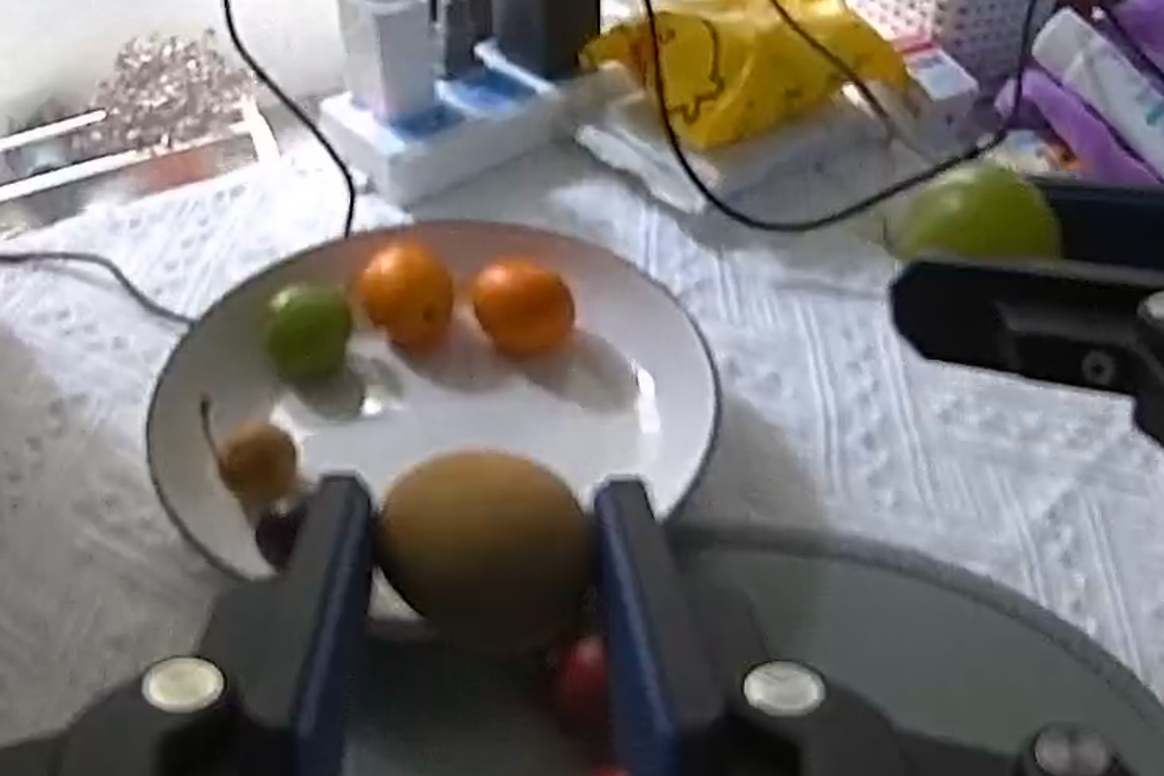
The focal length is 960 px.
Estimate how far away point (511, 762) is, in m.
0.22
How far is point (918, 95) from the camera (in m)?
0.44
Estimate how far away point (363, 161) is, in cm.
44.3
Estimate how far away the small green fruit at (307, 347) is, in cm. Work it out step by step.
True span: about 3.5 cm
Opposite edges: (307, 285), (307, 385)
Apparent span = 385 - 285 = 100 px
Depth = focal length * true span / apparent span = 960 * 3.5 / 100 = 33.6 cm
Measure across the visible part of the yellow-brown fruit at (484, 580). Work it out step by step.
True span: about 2.6 cm
Opposite edges: (482, 656), (489, 450)
Apparent span = sqrt((489 - 482)^2 + (656 - 450)^2) = 206 px
